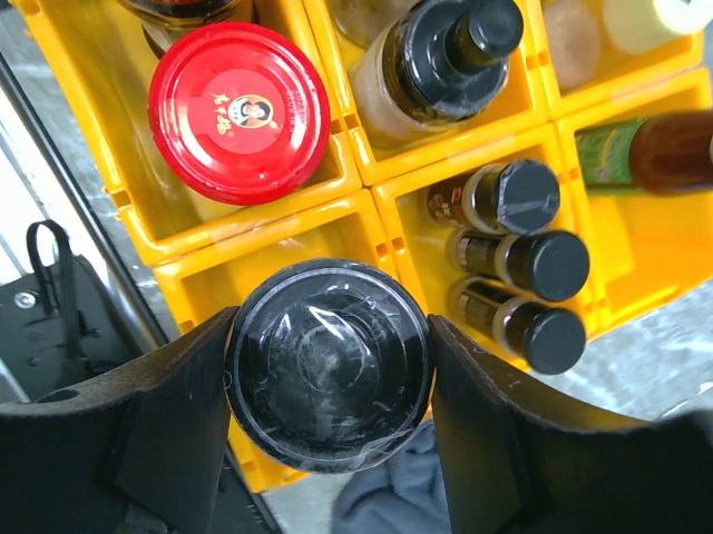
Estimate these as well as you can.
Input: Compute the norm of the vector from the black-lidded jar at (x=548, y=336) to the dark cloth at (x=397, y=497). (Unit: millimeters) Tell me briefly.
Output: Somewhere around 183 millimetres.
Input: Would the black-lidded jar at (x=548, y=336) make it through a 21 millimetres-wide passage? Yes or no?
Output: No.
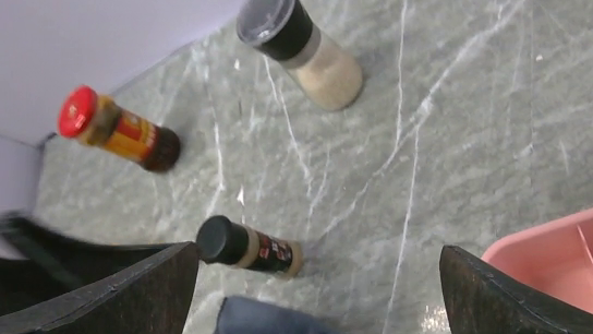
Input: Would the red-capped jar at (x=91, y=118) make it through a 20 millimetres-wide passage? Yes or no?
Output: No.
